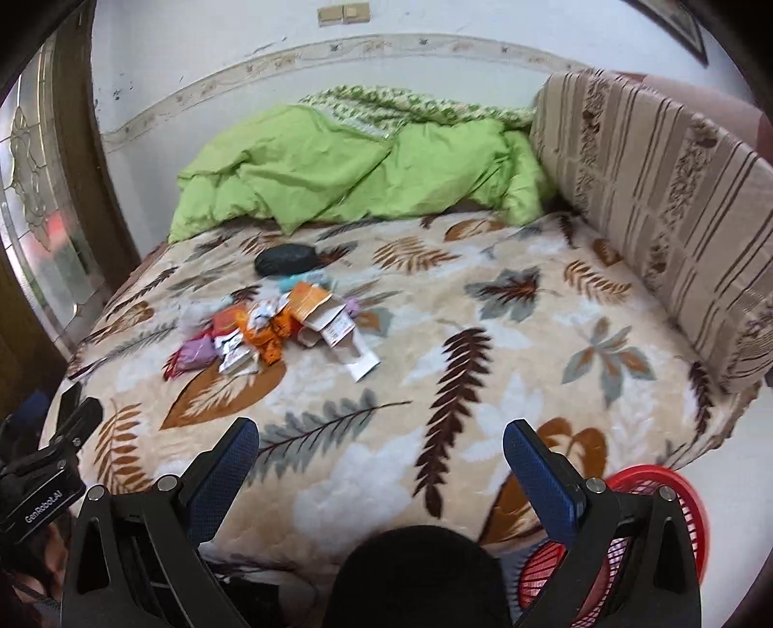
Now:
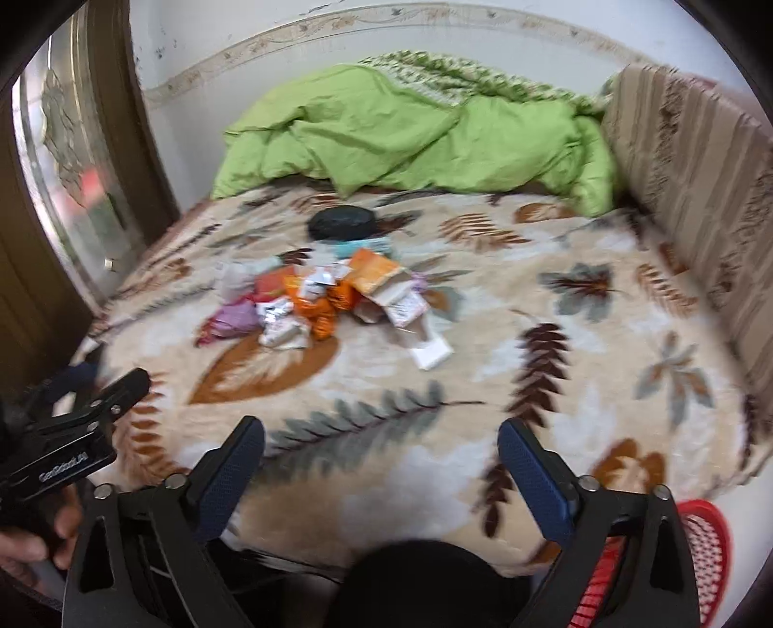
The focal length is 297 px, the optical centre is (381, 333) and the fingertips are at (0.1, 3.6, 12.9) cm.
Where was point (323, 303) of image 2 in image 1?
[268, 332]
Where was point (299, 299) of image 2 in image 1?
[248, 330]
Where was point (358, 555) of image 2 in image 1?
[316, 544]
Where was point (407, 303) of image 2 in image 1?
[339, 325]
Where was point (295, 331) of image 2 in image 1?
[247, 359]
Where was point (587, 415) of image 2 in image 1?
[513, 402]
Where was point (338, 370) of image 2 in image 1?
[286, 389]
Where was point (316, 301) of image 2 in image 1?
[261, 331]
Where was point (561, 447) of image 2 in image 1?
[487, 432]
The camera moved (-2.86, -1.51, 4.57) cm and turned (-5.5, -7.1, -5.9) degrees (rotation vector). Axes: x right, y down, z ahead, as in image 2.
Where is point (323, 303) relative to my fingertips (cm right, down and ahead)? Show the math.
Same point in image 1: (268, 332)
Lens distortion: too large to triangulate
Estimated depth ≈ 29.8 cm
Right of the camera = (x − centre x) × depth / focal length = (323 − 381) × 29.8 / 297 = -5.8 cm
Down from the camera = (y − centre y) × depth / focal length = (303 − 333) × 29.8 / 297 = -3.0 cm
From the fingertips = (right, down, depth) − fingertips = (-5.8, -3.0, 29.8) − (0.1, 3.6, 12.9) = (-5.9, -6.6, 16.9) cm
Would the fingertips close on that exact spot? no
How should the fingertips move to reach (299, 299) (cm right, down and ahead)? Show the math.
Same point in image 1: (248, 330)
Lens distortion: small
Corrected for the turn = (248, 330) rotated by (5.5, 7.1, 5.9) degrees = (292, 291)
Disparity in y = 291 − 299 = -8 px, too small to triangulate
Estimated depth ≈ 28.9 cm
Right of the camera ≈ -8.2 cm
Down from the camera ≈ -3.4 cm
From the fingertips = (right, down, depth) − fingertips = (-8.2, -3.4, 28.9) − (0.1, 3.6, 12.9) = (-8.3, -7.0, 16.0) cm
Would the fingertips close on that exact spot? no
